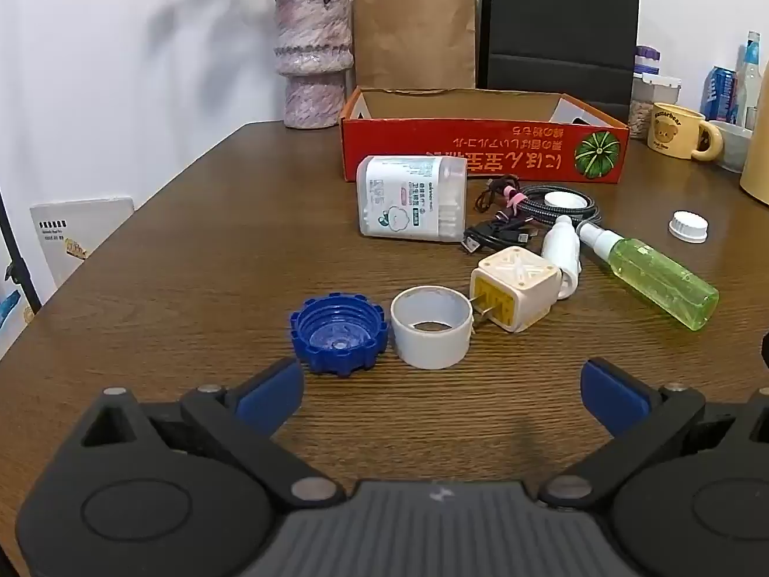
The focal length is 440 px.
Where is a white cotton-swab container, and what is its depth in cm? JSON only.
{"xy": [410, 197], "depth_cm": 32.8}
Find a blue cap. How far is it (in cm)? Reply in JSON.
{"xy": [337, 332], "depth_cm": 23.8}
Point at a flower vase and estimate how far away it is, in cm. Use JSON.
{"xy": [314, 58], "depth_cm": 61.1}
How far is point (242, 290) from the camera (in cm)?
28.6
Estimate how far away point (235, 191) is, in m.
0.448
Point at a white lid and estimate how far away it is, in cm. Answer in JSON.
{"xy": [687, 227], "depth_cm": 37.3}
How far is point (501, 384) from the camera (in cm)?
22.3
